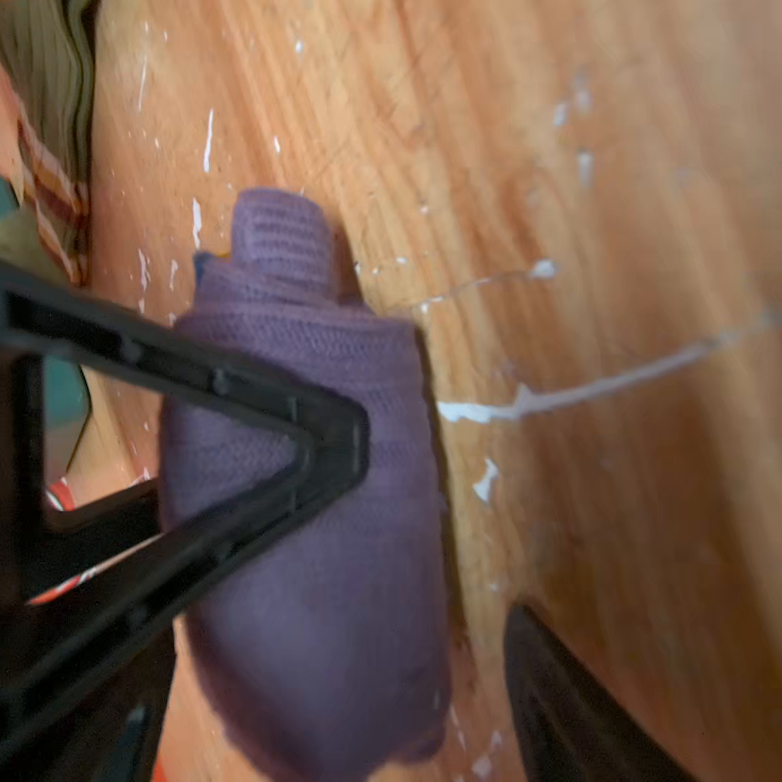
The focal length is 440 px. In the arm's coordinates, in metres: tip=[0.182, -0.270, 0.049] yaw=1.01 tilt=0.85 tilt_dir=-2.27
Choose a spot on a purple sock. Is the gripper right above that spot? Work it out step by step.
Purple sock: pixel (308, 543)
Going straight down, the gripper lands at: (329, 631)
Error right in the picture ~ -0.002 m
Error up in the picture ~ 0.022 m
Picture right, in the arm's axes = (cos(yaw), sin(yaw)) = (cos(1.01), sin(1.01)) = (0.532, 0.847)
Picture up, in the arm's axes = (-sin(yaw), cos(yaw)) = (-0.847, 0.532)
Move = error right * picture right + error up * picture up = -0.002 * (0.532, 0.847) + 0.022 * (-0.847, 0.532) = (-0.020, 0.010) m
Target = tip + move = (0.182, -0.270) + (-0.020, 0.010) = (0.162, -0.260) m
Length of the move = sqrt((-0.020)**2 + 0.010**2) = 0.022 m
Lined up (within 0.02 m)? 0.022 >= 0.02, so no
